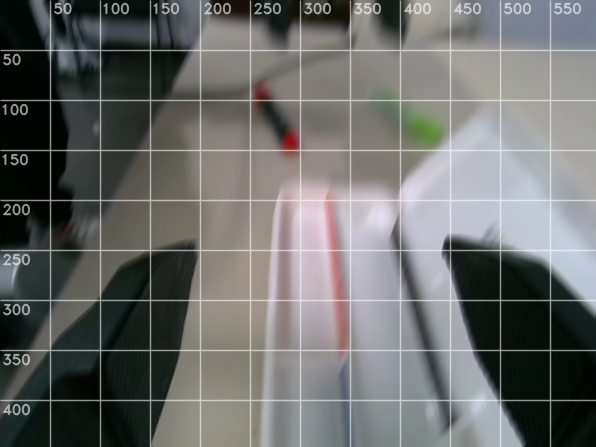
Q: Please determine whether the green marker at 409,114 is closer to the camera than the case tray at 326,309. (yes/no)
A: No
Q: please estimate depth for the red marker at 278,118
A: 35.5 cm
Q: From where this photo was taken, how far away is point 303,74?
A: 46.6 cm
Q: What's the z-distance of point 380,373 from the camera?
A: 19.1 cm
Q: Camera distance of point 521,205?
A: 17.0 cm
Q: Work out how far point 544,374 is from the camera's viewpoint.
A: 6.4 cm
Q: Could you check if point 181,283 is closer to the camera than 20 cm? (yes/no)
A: Yes
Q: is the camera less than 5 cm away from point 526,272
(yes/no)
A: No
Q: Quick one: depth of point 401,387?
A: 18.6 cm
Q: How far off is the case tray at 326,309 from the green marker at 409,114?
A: 27.6 cm
